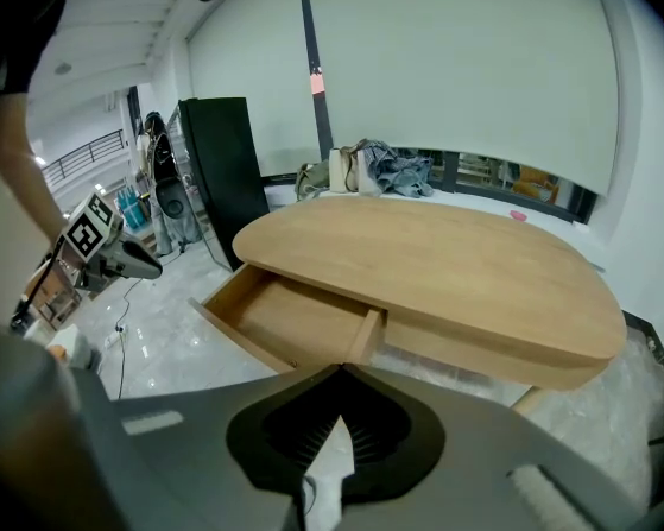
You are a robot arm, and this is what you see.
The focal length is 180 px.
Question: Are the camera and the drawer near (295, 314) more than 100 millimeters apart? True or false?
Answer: true

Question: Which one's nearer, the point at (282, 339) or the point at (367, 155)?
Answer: the point at (282, 339)

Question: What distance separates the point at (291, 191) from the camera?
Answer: roughly 1312 millimeters

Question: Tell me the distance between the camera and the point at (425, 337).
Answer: roughly 234 millimeters

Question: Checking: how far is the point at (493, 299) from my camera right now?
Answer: roughly 185 millimeters

